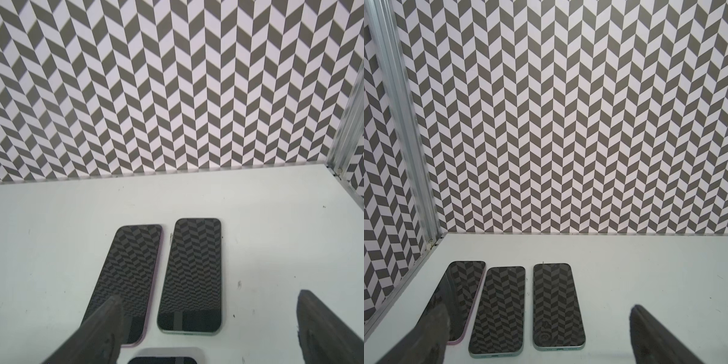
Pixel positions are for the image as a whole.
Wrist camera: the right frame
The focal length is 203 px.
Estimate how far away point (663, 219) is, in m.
0.522
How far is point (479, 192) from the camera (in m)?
0.516
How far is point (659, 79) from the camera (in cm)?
41.0
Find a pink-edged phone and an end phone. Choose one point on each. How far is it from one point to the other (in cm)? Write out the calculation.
Pink-edged phone: at (457, 296), depth ~ 33.2 cm
End phone: at (558, 304), depth ~ 32.4 cm
Difference in the image plane ~ 16.3 cm
Depth difference = 33.2 - 32.4 = 0.8 cm
Distance = sqrt(difference in the image plane**2 + depth difference**2) = sqrt(16.3**2 + 0.8**2) = 16.3 cm
